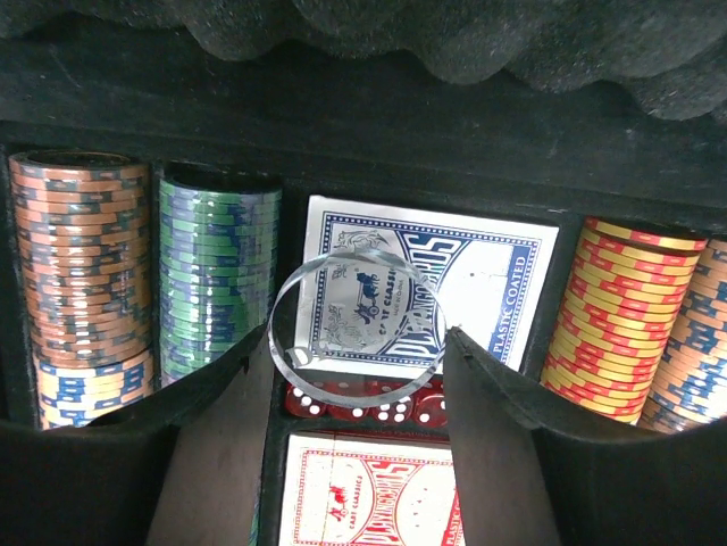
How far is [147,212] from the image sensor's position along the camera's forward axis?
14.9 cm

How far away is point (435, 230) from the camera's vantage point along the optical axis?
15.9 cm

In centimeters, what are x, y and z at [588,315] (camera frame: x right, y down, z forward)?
(8.1, 1.4, 16.0)

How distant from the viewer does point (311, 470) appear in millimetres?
193

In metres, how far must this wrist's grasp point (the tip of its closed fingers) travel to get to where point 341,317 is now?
0.02

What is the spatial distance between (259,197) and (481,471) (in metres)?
0.10

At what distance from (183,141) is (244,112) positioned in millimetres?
24

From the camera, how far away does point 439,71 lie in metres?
0.10

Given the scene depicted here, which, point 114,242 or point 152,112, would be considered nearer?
point 152,112

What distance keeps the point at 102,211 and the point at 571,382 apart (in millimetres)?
173

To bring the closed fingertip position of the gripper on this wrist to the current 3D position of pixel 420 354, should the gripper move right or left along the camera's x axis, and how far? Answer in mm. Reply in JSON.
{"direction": "right", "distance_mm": 23}

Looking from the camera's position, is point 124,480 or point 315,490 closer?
point 124,480

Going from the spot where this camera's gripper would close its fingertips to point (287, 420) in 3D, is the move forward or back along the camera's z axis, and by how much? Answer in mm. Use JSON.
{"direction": "forward", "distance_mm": 37}

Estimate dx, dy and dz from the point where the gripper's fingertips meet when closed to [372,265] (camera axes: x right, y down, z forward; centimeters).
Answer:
(0.4, -2.4, 0.6)

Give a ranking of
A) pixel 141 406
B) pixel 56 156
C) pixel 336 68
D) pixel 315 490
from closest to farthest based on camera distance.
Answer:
pixel 141 406 → pixel 336 68 → pixel 56 156 → pixel 315 490

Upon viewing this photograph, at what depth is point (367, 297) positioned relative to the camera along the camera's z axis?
16.1 cm

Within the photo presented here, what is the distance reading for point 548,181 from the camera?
0.13 metres

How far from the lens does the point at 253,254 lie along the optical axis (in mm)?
146

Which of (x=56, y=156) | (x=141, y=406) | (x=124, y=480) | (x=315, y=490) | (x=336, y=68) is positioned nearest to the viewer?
(x=124, y=480)

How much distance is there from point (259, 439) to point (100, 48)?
0.10 metres

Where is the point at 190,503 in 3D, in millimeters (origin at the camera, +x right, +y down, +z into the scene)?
(-28, 36, 71)

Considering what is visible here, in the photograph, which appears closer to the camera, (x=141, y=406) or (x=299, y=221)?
(x=141, y=406)

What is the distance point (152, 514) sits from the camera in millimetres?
62

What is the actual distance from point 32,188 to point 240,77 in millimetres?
74

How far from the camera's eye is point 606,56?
73 millimetres

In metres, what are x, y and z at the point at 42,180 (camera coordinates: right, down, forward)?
(-0.095, -0.029, 0.129)

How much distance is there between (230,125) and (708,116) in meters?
0.13
